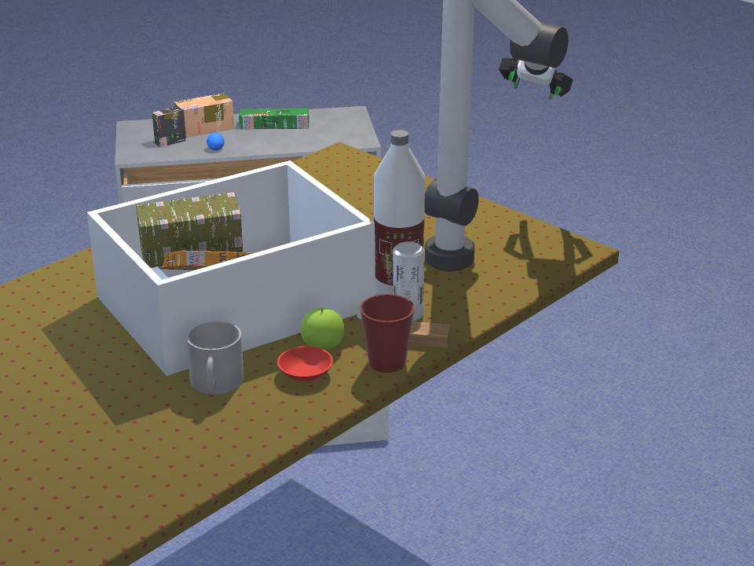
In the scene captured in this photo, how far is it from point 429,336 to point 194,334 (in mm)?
391

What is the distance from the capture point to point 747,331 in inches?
152.93

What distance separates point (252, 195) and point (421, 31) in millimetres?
3841

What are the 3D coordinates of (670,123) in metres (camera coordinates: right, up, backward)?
(1.141, 0.619, -5.208)

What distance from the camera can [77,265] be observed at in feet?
8.213

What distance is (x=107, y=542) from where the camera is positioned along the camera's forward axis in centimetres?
182.8

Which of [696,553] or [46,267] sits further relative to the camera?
[696,553]

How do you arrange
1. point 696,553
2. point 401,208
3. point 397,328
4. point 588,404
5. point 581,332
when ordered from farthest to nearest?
point 581,332, point 588,404, point 696,553, point 401,208, point 397,328

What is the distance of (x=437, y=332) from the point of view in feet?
7.380

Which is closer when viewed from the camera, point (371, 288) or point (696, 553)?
point (371, 288)

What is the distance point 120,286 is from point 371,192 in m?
0.683

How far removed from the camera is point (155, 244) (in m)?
2.265

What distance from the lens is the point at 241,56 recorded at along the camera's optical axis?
587.0cm

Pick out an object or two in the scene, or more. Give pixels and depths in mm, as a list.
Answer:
- cup (387, 331): 2133 mm
- bottle (397, 207): 2274 mm

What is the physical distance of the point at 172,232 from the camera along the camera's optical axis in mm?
2256

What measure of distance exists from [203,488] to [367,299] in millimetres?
438

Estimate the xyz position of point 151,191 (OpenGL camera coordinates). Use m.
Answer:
(-0.523, 0.213, -3.112)

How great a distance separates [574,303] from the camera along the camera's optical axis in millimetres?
4024
